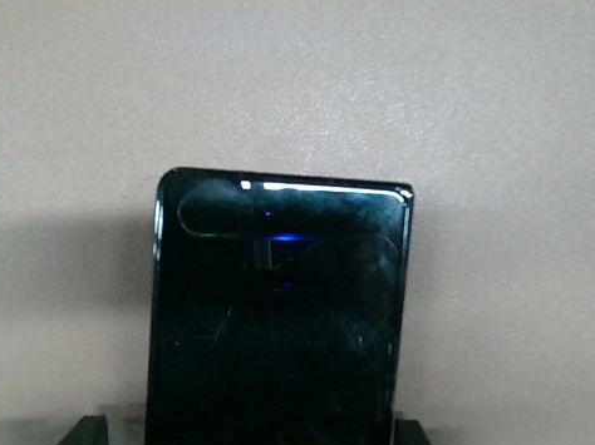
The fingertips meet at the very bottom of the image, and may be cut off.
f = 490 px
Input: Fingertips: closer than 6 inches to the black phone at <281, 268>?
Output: yes
